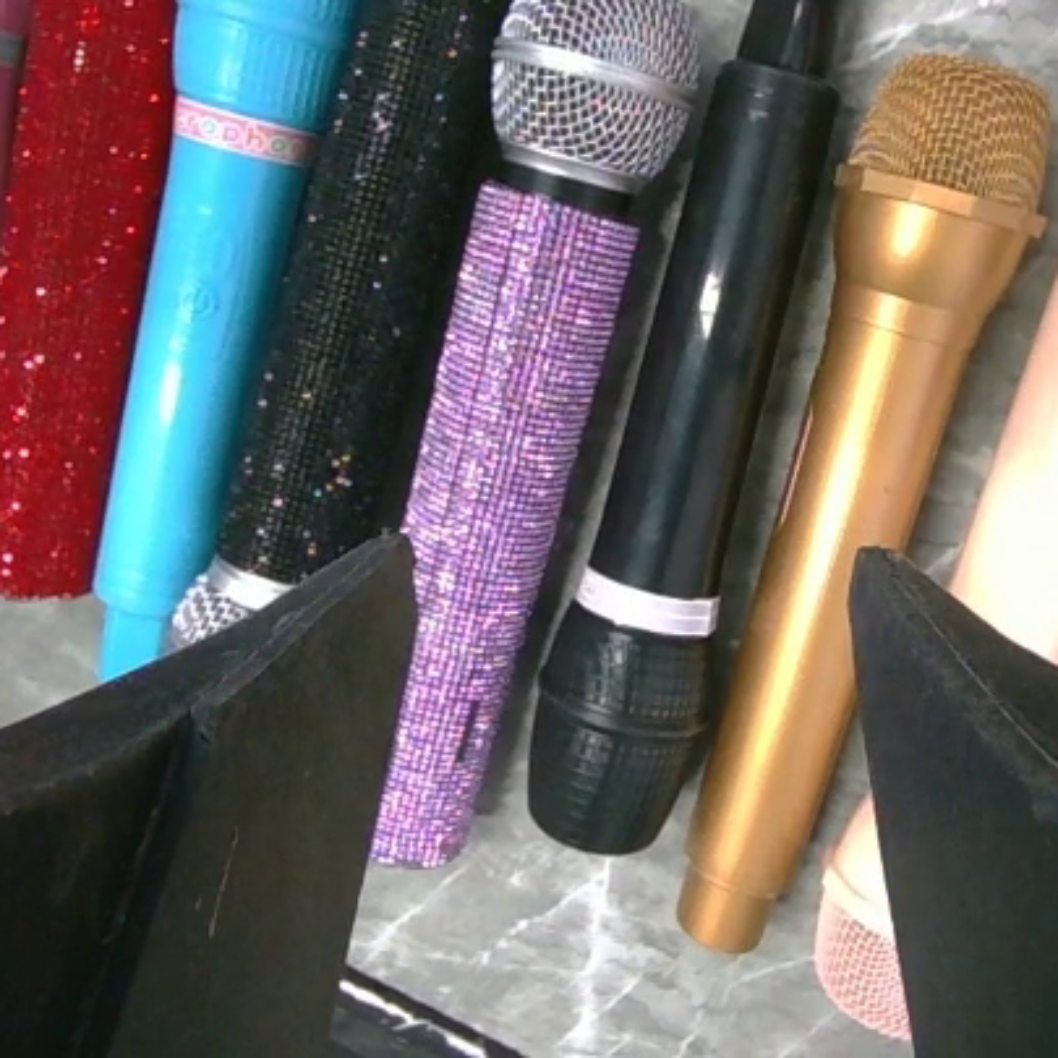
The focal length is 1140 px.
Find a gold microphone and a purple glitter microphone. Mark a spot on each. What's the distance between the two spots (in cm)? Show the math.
Gold microphone: at (939, 181), depth ~ 25.1 cm
Purple glitter microphone: at (591, 79), depth ~ 25.7 cm
Gap in the image plane ~ 8.1 cm
Depth gap = 25.7 - 25.1 = 0.6 cm
Straight-line distance = sqrt(gap in the image plane**2 + depth gap**2) = sqrt(8.1**2 + 0.6**2) = 8.1 cm
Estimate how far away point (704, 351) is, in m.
0.28
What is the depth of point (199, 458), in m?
0.31
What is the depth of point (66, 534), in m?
0.31
